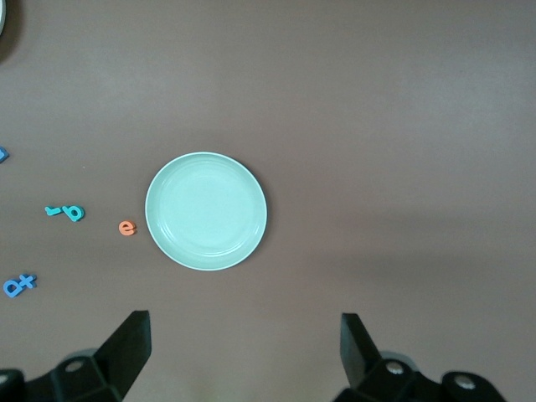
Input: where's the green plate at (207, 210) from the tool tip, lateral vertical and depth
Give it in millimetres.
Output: 91 millimeters left, 2 millimeters up and 384 millimeters forward
